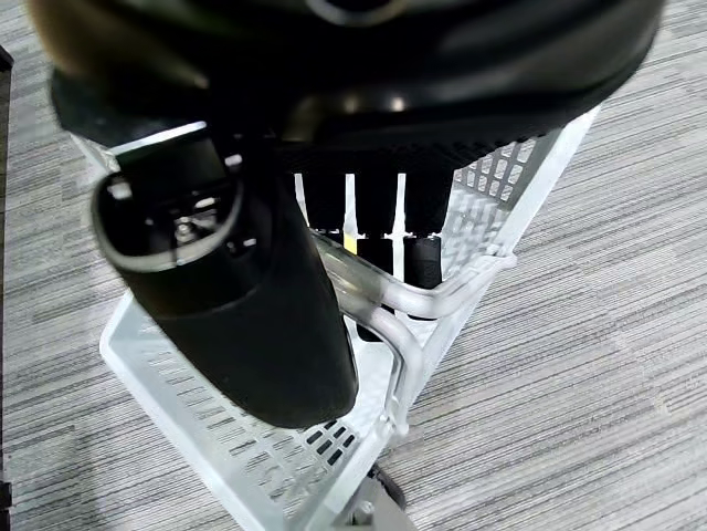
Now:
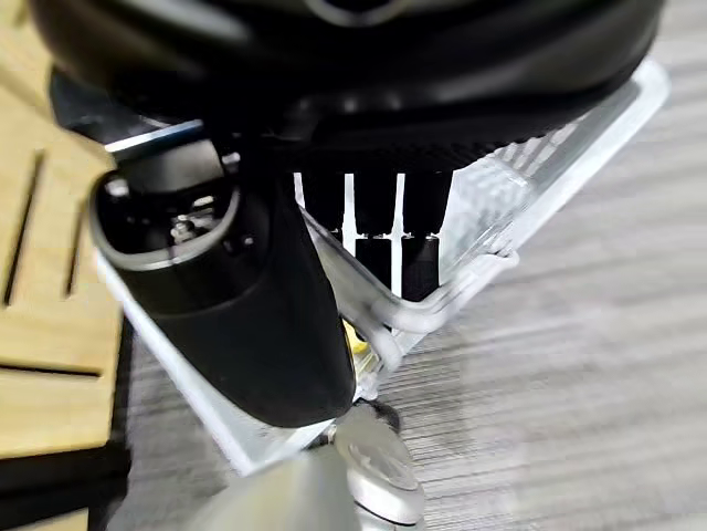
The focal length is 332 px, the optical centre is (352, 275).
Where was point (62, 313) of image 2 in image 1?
out of view
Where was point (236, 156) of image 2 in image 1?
on the gripper
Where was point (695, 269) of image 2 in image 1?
[534, 237]
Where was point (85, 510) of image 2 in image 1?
out of view
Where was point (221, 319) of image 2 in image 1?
on the gripper
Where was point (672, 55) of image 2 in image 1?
hidden
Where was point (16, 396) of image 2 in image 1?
out of view
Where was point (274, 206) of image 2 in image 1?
on the gripper
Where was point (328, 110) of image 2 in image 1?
on the gripper
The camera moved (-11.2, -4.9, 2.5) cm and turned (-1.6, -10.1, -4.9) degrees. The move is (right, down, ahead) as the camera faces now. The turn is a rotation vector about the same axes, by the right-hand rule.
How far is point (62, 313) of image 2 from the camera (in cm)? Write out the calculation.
Same point in image 1: out of view, so can't triangulate
Depth by eye ≈ 57.3 cm
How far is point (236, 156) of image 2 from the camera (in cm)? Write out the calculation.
Same point in image 1: it moves with the camera, so can't triangulate
Depth by eye ≈ 5.6 cm
